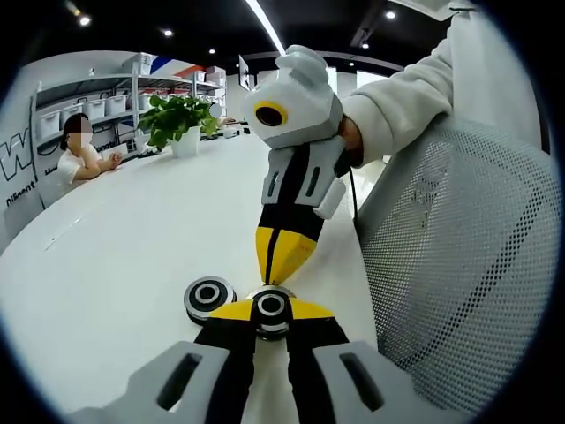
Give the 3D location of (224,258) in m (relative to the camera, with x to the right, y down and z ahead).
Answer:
(-0.058, 0.046, 0.193)

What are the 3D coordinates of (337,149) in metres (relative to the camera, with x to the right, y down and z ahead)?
(0.048, -0.054, 0.141)

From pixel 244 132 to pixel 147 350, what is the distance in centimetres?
154.8

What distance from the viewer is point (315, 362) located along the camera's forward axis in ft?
0.164

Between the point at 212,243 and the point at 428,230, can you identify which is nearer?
the point at 428,230

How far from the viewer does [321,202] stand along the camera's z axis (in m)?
0.139

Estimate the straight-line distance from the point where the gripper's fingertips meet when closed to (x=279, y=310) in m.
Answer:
0.008

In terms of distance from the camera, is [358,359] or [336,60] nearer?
[358,359]

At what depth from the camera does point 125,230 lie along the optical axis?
0.760 ft

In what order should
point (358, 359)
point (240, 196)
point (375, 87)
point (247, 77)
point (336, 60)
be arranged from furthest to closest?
point (336, 60) → point (247, 77) → point (240, 196) → point (375, 87) → point (358, 359)

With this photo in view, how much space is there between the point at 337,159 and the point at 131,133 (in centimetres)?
307.9

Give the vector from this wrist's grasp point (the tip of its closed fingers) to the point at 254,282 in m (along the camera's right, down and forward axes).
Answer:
(-0.026, 0.004, 0.050)

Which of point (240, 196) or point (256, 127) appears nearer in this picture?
point (256, 127)

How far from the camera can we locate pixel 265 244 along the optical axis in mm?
156

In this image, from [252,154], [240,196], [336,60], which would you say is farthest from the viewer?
[336,60]

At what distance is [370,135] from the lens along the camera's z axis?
184mm

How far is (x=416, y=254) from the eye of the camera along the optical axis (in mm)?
148

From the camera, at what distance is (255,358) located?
0.102 meters

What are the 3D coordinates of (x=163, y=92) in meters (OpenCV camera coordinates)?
(-2.151, -2.310, 2.425)

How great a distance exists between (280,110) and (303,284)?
5.89 inches

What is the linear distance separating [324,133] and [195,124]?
731mm

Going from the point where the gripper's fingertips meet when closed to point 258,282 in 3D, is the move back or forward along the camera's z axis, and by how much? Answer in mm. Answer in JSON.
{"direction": "forward", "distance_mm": 51}

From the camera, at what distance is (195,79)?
261.1cm

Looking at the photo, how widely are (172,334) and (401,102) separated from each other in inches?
13.53

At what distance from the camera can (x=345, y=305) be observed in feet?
0.460

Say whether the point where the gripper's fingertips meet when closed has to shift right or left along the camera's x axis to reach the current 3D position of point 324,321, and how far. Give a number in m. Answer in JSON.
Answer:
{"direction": "right", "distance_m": 0.020}
